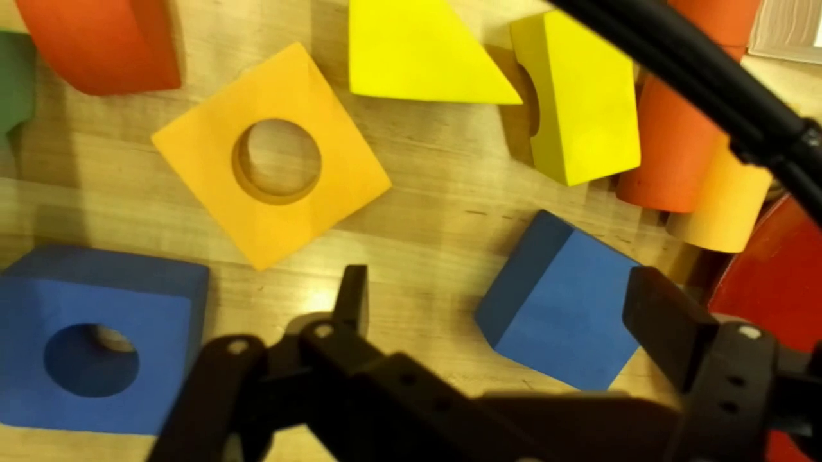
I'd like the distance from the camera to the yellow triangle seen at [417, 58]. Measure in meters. 0.192 meters
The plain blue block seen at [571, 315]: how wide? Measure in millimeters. 84 millimeters
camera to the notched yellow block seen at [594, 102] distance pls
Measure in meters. 0.208 meters
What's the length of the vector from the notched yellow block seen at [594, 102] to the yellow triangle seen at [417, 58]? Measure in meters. 0.081 meters
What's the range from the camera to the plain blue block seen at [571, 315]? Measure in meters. 0.244 meters
